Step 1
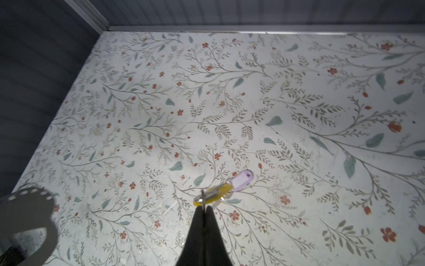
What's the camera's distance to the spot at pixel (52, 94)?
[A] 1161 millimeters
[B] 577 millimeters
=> [B]
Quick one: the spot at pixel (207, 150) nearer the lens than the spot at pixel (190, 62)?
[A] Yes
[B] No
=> [A]
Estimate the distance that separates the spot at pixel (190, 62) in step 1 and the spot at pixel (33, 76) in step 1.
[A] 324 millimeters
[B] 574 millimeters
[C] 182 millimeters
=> [B]
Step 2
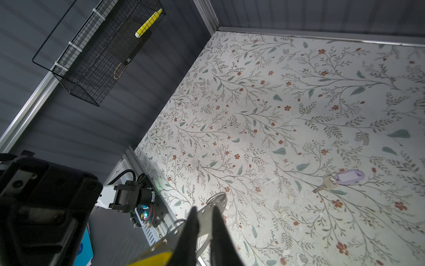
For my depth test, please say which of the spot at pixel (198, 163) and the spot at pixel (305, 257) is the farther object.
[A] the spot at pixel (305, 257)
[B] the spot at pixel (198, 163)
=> [B]
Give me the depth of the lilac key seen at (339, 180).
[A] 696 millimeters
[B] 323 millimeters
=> [B]
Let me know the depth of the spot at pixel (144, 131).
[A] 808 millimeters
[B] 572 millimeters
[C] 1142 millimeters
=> [A]
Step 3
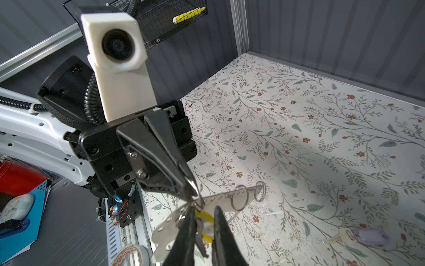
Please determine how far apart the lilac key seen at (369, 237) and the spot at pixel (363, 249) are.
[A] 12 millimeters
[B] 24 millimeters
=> [B]
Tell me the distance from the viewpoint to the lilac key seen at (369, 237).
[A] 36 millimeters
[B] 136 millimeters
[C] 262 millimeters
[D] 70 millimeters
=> [C]
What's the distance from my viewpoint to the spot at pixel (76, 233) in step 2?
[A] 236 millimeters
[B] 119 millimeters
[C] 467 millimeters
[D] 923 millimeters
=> [B]
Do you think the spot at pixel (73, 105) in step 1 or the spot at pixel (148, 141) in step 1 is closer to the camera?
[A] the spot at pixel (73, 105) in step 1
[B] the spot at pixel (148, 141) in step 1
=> [B]
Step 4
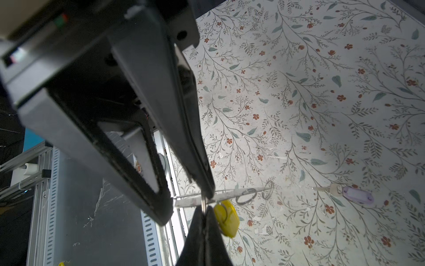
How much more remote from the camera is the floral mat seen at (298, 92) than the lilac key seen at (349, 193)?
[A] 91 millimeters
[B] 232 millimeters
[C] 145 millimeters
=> [A]
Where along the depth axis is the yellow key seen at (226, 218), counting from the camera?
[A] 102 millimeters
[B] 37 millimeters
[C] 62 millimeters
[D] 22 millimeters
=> [A]
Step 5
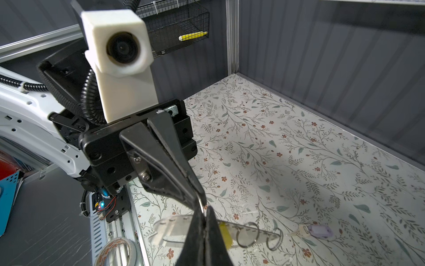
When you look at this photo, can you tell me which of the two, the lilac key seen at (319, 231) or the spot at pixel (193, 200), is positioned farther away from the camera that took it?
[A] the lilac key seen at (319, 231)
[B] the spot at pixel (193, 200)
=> [A]
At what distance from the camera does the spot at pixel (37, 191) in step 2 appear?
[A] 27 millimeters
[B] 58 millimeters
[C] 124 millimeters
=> [C]
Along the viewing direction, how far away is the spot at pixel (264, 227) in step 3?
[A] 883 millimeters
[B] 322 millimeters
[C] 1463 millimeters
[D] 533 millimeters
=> [B]
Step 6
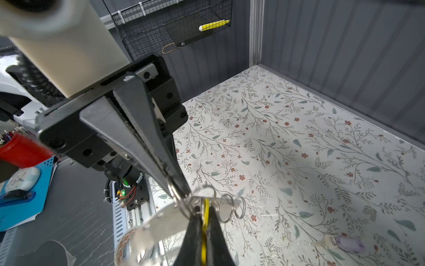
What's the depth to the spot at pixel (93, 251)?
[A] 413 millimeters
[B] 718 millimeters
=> [A]
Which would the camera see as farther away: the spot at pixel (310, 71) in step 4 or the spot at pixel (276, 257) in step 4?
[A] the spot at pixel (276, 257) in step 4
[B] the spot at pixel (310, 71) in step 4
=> [B]
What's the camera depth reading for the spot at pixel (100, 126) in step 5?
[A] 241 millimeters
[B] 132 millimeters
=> [B]
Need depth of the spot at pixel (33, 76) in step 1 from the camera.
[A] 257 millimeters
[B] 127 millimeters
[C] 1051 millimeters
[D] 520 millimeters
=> [D]
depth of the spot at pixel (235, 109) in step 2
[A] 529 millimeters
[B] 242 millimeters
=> [A]
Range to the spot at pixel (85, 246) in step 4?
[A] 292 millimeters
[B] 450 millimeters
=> [B]
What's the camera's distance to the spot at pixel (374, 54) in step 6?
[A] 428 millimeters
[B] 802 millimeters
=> [A]
